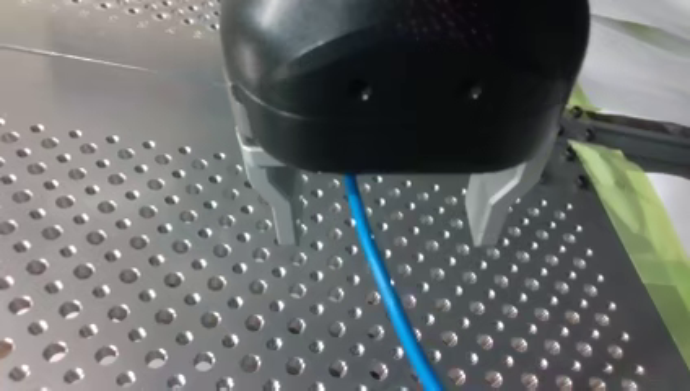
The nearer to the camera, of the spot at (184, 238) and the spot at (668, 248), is the spot at (184, 238).
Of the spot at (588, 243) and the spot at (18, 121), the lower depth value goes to the spot at (18, 121).
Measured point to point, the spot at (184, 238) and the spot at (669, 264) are 313mm apart.
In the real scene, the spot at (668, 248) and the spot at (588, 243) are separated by 65mm, point to point.
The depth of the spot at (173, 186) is 276mm.
